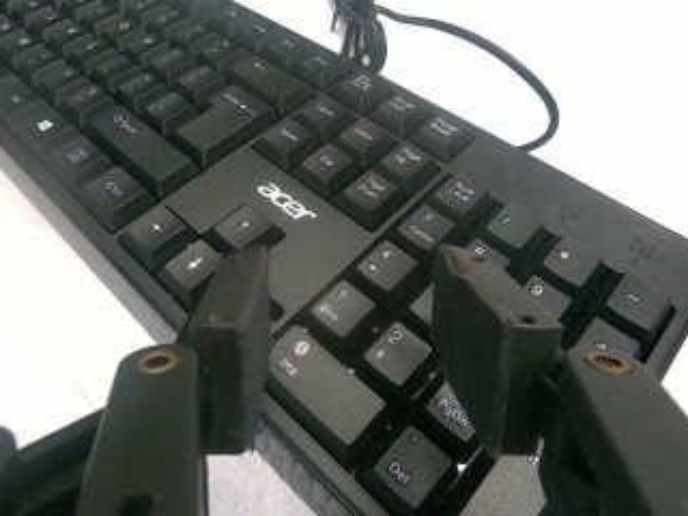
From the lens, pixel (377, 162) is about 16 centimeters away.
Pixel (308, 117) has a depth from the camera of 17 centimeters.
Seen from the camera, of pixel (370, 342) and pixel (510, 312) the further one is pixel (370, 342).
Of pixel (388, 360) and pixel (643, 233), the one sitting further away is pixel (643, 233).
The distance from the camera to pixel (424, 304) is 13 centimeters.
